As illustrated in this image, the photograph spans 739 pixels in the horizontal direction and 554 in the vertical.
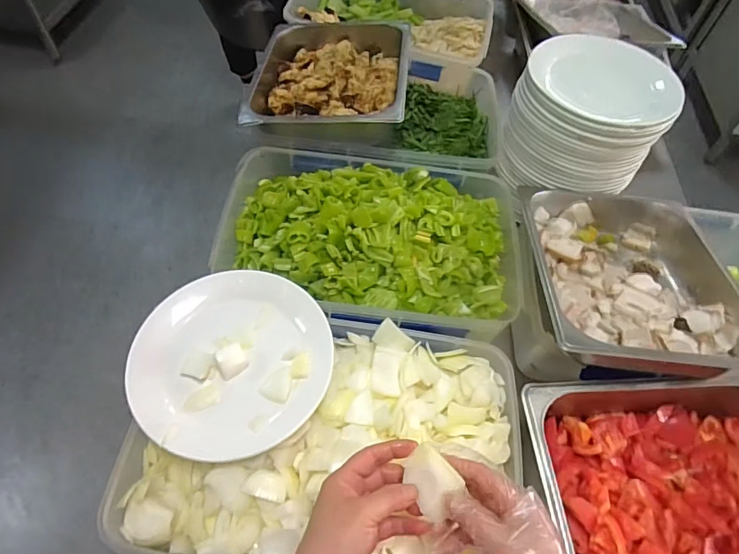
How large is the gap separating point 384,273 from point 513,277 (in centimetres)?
19.8

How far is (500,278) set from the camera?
0.726m

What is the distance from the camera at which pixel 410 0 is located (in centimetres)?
117.4

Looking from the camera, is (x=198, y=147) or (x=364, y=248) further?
(x=198, y=147)

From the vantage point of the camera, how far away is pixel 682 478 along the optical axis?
603 millimetres

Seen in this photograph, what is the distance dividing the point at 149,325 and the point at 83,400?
164.0cm

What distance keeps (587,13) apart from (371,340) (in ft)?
3.508

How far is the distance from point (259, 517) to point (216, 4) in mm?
2190

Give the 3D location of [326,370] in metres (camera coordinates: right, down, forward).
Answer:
(-0.050, 0.109, 0.550)

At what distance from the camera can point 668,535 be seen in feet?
1.827

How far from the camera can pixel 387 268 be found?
68.2 cm

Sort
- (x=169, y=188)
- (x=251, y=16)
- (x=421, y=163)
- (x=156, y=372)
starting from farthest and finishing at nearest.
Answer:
(x=169, y=188) > (x=251, y=16) > (x=421, y=163) > (x=156, y=372)

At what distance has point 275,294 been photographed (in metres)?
0.614

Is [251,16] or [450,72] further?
[251,16]

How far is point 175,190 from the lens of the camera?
232.8 cm

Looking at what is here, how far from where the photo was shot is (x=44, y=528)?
1.674 metres

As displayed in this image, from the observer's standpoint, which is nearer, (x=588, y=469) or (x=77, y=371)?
(x=588, y=469)

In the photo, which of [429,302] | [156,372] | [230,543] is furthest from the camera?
[429,302]

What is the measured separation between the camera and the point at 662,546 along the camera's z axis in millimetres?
549

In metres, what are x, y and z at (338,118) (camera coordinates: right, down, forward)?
(-0.052, -0.267, 0.797)

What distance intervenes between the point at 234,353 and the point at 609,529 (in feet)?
1.537

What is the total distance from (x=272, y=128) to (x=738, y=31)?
7.991 ft

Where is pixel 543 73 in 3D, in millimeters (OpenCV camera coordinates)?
(279, -326, 759)
